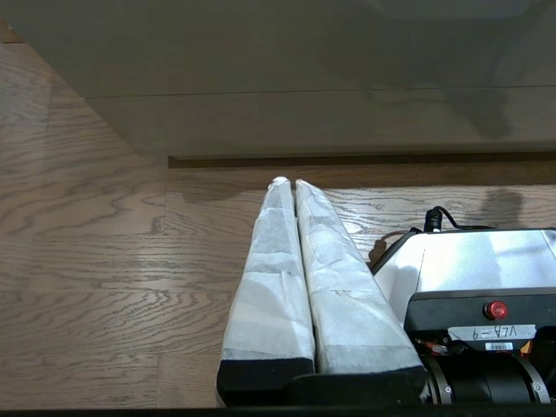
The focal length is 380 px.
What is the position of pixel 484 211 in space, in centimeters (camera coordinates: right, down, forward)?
(47.5, 0.6, 89.4)

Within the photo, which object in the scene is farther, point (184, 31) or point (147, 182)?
point (147, 182)

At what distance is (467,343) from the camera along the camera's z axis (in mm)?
591

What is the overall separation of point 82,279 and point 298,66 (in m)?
0.671

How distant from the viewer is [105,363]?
0.801 meters

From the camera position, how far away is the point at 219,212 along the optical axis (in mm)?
883

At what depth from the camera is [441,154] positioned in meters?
0.924

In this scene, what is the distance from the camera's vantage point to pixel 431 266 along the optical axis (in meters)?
0.607

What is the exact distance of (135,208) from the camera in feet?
2.893

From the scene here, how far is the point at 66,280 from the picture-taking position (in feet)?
2.756

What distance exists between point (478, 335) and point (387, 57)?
43.5 centimetres

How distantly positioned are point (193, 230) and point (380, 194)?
1.456 feet

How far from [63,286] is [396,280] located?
2.347 ft

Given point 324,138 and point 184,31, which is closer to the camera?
point 184,31

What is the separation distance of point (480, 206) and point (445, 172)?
11.0cm

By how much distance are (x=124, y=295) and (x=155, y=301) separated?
73 mm

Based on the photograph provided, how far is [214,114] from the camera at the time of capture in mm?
650

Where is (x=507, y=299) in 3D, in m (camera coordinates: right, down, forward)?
(0.353, 0.140, 0.598)

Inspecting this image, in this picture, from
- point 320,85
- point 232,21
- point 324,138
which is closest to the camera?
point 232,21

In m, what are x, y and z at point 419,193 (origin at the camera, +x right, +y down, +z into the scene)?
(0.329, -0.034, 0.901)

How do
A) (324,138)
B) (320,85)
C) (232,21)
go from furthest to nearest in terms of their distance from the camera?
(324,138) → (320,85) → (232,21)

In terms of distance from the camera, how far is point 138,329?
2.688ft

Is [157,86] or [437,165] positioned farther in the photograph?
[437,165]
